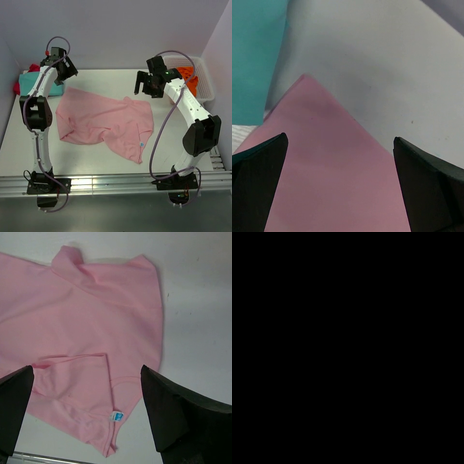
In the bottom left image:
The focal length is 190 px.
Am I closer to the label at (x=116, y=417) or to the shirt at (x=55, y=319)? shirt
